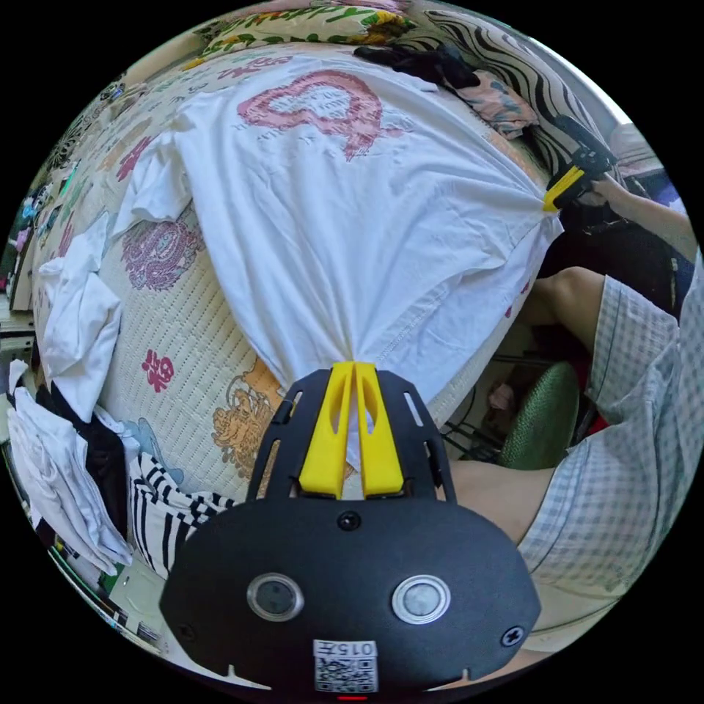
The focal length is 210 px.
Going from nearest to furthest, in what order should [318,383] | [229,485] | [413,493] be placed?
[413,493] < [318,383] < [229,485]

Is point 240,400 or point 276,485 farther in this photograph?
point 240,400

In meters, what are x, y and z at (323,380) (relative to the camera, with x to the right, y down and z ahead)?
(-0.017, 0.010, 0.106)

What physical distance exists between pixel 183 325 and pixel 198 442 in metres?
0.134

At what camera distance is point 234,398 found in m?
0.193

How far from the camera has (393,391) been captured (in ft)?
0.324

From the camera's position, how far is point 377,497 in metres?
0.060

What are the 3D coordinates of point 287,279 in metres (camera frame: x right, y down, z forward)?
(-0.062, -0.073, 0.172)

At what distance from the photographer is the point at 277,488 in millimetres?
57

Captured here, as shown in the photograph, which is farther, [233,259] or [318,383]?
[233,259]

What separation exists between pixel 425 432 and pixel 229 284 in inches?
7.87

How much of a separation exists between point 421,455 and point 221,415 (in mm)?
213

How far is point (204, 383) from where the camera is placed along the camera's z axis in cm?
18.7

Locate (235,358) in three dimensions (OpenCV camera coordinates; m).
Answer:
(-0.123, -0.002, 0.189)

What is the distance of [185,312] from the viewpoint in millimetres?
174

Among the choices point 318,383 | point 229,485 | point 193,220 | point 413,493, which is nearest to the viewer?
point 413,493

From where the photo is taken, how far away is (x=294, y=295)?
17.4cm

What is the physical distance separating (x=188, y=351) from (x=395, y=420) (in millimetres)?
224

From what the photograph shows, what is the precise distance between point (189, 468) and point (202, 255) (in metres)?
0.254

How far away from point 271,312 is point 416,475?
166 mm

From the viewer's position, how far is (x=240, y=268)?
166 millimetres

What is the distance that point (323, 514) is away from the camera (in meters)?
0.047

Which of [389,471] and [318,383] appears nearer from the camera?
[389,471]
